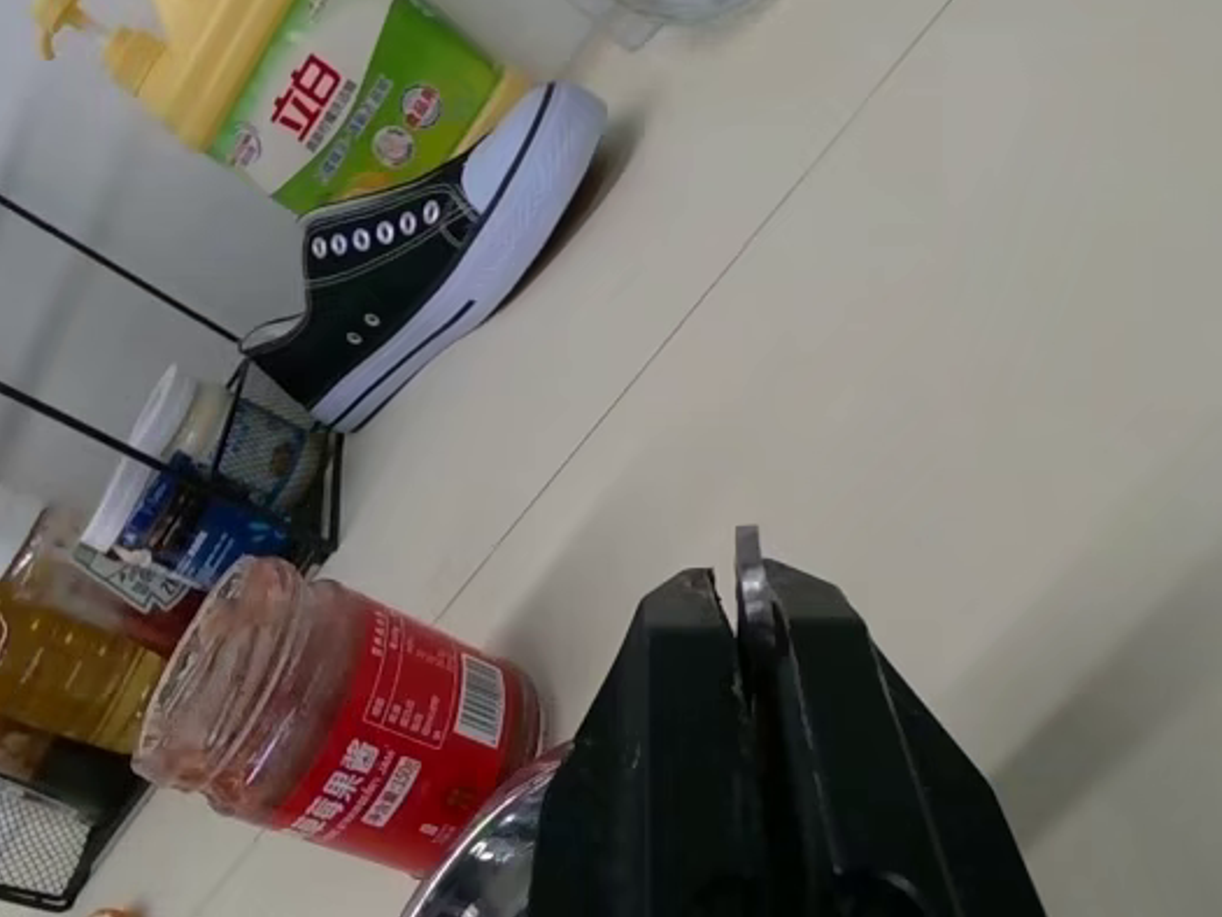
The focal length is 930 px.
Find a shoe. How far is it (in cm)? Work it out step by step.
Pixel: (408, 264)
Edges: (390, 190), (492, 307)
Size in pixels = √((492 − 390)² + (307 − 190)²) = 155 px
Physical size ≈ 7.6 cm
Depth = focal length × physical size / size in pixels = 930 × 7.6 / 155 = 45.6 cm
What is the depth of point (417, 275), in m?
0.46
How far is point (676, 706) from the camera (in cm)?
7.1
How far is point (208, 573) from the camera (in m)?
0.48
